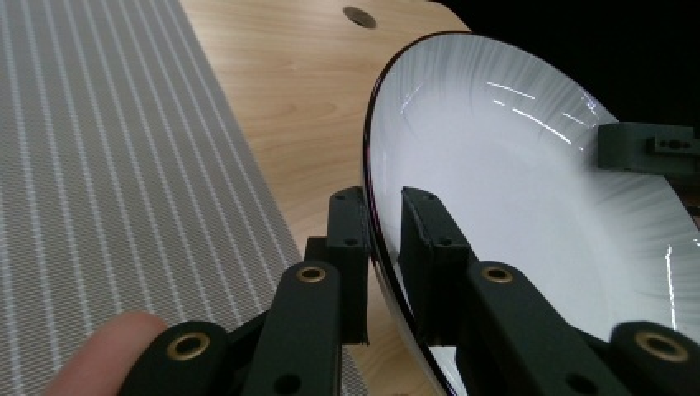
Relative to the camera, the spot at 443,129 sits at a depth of 18.0 cm.
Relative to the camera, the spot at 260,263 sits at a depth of 21.6 cm.
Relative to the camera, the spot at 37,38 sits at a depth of 24.5 cm.
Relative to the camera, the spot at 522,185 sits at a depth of 19.0 cm.
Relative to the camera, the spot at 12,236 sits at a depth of 17.2 cm.
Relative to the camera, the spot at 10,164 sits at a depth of 19.1 cm.
